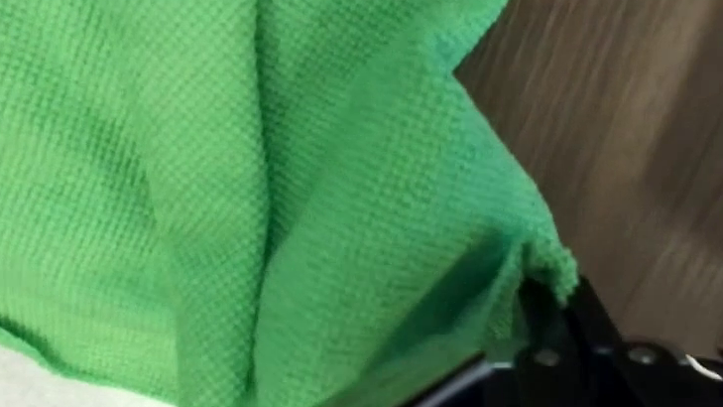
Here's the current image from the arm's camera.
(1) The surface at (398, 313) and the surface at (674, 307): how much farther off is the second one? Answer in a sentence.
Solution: I'd say 0.059 meters.
